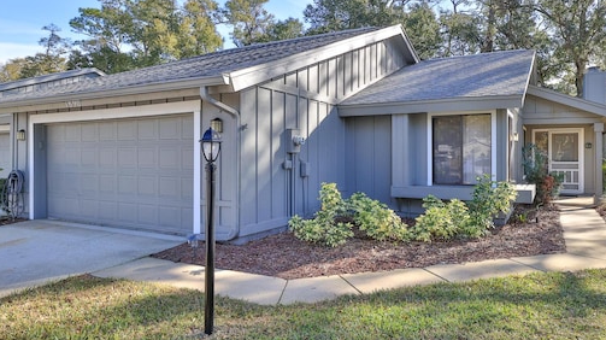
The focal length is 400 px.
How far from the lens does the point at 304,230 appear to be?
6.24m

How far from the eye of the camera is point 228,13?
28730mm

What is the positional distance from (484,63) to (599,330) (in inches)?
322

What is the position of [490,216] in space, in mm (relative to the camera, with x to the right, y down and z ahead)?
(3229, 795, 6646)

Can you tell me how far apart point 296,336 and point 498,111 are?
5810 millimetres

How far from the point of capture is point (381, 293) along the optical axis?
4018 millimetres

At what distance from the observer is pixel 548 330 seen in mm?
3054

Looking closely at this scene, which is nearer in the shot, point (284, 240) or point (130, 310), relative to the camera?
point (130, 310)

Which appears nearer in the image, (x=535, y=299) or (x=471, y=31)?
(x=535, y=299)

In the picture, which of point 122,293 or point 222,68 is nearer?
point 122,293

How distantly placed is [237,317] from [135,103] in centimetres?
491

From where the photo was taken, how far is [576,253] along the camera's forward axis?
17.3ft

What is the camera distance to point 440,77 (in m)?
9.03

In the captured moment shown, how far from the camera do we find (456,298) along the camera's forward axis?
3.79 meters

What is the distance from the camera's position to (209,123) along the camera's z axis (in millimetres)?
6273

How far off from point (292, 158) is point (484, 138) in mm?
3681

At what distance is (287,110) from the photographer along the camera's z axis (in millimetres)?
7036

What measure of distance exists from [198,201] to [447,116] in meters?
4.90

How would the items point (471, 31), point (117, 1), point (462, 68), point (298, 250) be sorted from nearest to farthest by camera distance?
point (298, 250) < point (462, 68) < point (471, 31) < point (117, 1)

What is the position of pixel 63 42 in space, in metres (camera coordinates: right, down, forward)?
(-17.86, -9.57, 31.20)

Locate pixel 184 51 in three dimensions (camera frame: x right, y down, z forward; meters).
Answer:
(-7.46, -7.60, 25.95)

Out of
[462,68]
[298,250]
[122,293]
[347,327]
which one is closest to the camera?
[347,327]

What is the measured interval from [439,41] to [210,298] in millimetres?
20442
